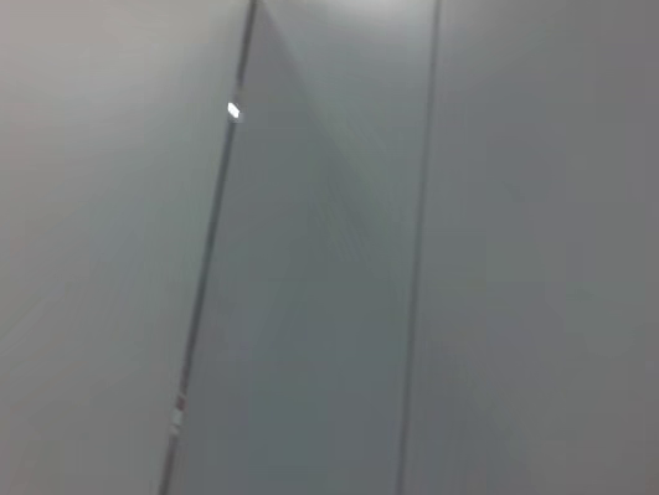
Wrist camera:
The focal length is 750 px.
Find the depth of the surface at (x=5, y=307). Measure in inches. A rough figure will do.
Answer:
33 inches
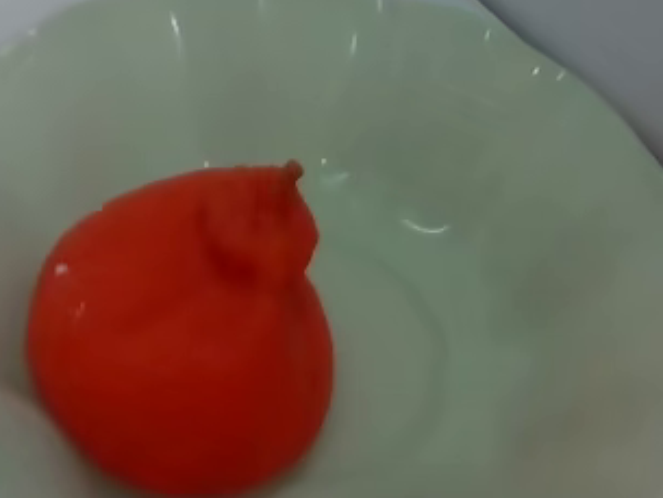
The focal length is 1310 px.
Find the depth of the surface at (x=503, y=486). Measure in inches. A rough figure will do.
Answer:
14 inches
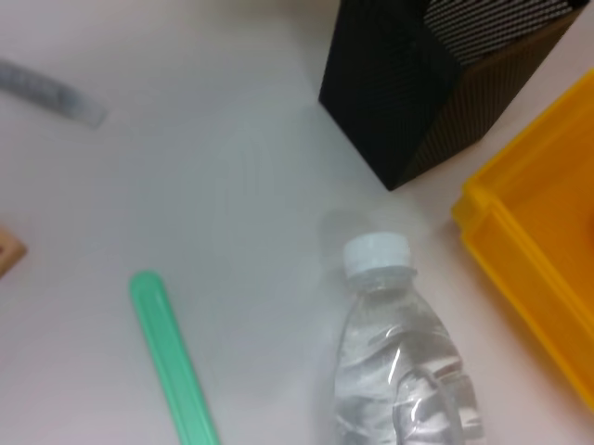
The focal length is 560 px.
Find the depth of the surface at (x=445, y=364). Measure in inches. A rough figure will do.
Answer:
9 inches
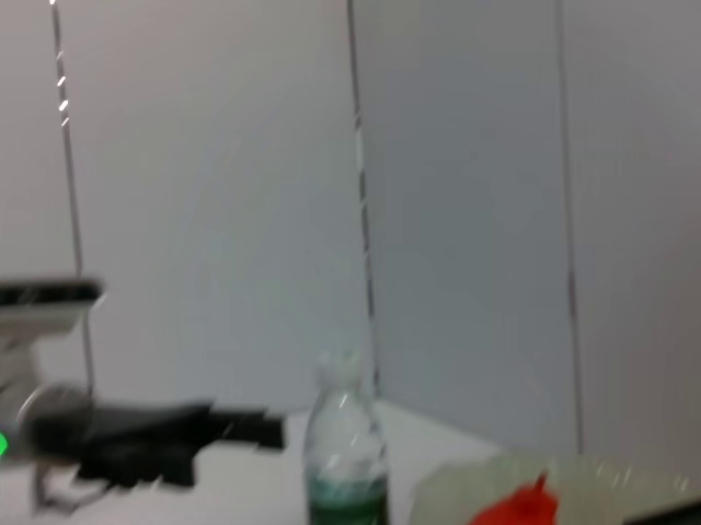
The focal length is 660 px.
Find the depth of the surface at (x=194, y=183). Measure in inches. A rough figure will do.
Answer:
35 inches
